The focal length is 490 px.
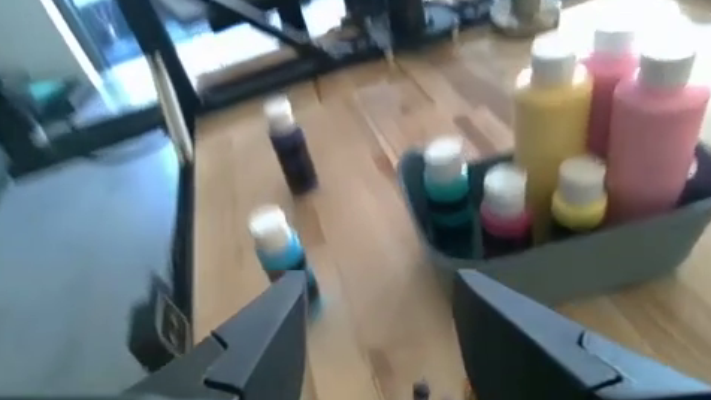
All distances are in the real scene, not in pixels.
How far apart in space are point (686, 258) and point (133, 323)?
15.93 inches

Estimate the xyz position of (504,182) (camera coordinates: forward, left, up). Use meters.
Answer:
(0.317, -0.096, 0.011)

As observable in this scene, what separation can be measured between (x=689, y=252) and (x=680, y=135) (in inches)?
3.87

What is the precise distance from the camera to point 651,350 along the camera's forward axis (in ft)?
1.039

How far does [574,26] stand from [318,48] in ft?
1.183

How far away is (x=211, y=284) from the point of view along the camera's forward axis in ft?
1.482

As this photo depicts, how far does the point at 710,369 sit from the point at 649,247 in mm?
81

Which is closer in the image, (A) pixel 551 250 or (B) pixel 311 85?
(A) pixel 551 250

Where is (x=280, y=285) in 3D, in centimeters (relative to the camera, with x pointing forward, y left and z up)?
(9.5, 1.5, -1.7)

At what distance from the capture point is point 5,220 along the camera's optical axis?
7.662 feet

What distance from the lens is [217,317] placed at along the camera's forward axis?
419 mm

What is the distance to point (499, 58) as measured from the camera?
2.153 feet

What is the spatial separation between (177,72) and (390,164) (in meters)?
0.356

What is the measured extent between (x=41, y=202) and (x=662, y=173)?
2743 mm

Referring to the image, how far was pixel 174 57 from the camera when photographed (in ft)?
2.193

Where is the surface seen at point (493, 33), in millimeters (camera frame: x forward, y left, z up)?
(716, -202, 244)

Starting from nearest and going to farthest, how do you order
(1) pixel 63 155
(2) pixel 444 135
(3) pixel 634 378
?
(3) pixel 634 378
(2) pixel 444 135
(1) pixel 63 155

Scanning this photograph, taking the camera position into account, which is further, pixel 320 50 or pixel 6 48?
pixel 6 48

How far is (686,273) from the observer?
35.3 centimetres

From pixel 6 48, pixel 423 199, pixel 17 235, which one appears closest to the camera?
pixel 423 199

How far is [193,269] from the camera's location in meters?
0.474

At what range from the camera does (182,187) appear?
593mm

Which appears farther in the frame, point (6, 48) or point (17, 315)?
point (6, 48)
